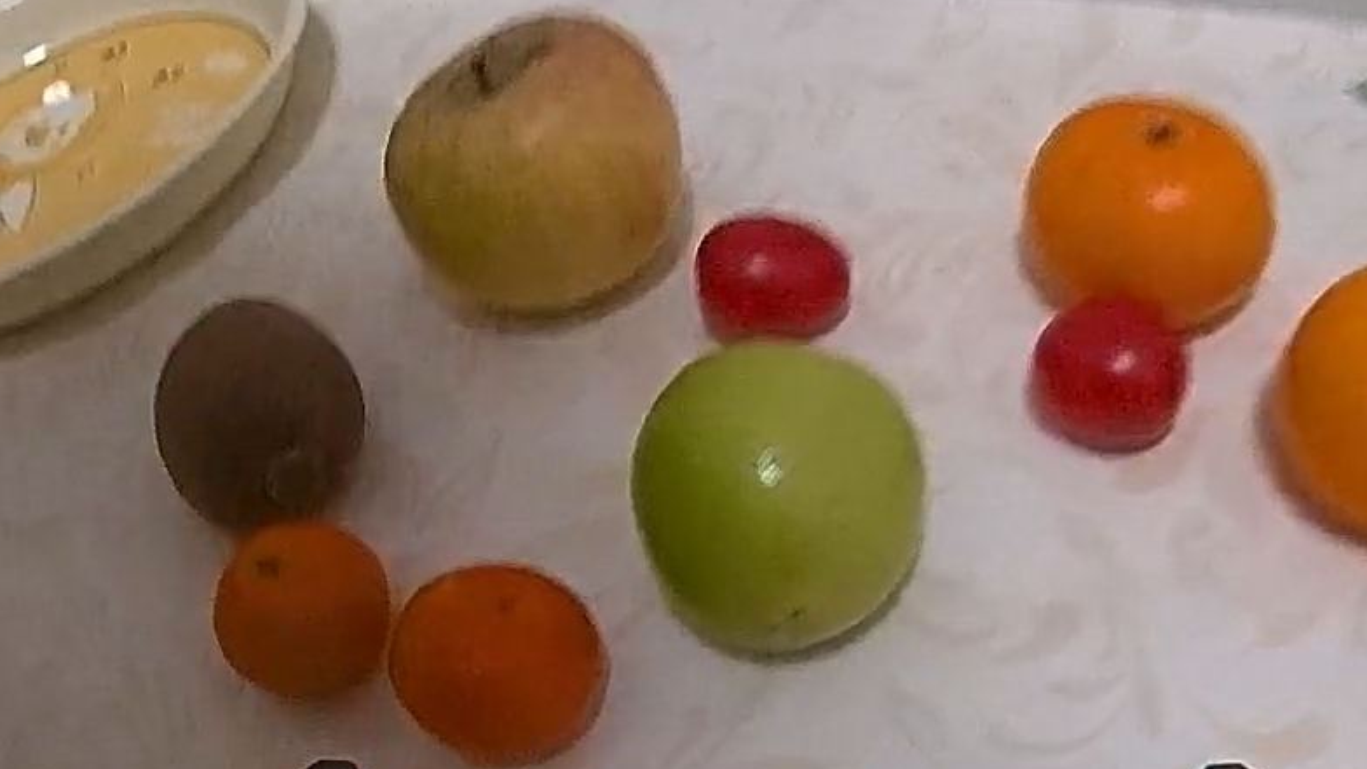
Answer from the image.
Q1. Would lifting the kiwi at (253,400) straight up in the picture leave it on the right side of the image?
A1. no

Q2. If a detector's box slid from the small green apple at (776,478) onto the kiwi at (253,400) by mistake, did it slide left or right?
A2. left

